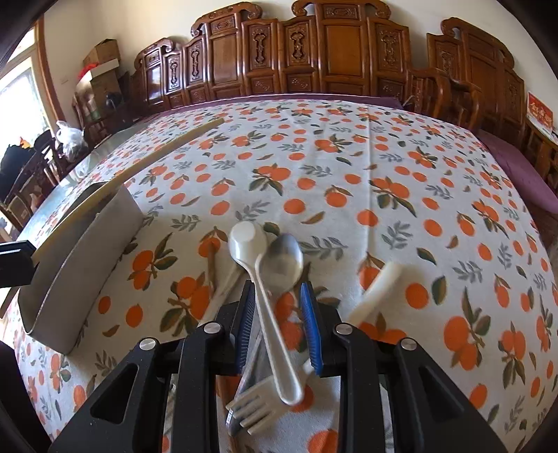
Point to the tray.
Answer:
[80, 265]

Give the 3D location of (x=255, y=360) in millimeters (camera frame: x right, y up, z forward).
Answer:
(-14, -78, 117)

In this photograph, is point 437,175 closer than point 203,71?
Yes

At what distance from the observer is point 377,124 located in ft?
1.075

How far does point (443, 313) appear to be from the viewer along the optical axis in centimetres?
11.3

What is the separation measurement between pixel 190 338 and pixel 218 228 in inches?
5.33

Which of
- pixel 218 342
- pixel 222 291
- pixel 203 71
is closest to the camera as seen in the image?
pixel 218 342

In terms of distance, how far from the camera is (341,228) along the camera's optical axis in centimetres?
17.8

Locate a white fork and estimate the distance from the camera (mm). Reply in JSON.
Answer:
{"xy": [258, 404], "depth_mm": 94}

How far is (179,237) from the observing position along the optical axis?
0.639 ft

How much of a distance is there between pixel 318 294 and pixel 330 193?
4.30 inches

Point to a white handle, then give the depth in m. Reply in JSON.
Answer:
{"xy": [378, 293], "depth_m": 0.129}

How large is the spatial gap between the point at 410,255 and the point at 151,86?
196.9cm

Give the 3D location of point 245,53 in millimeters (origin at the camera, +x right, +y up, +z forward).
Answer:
(-188, 1052, 900)

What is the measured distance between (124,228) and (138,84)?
6.379 feet

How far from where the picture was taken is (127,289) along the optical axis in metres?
0.160

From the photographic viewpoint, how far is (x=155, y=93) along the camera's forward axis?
48.56 inches

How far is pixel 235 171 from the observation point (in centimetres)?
25.8

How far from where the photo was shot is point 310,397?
9.8 cm

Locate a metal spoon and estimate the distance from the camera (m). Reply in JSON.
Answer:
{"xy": [284, 260], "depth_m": 0.159}

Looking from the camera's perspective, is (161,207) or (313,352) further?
(161,207)
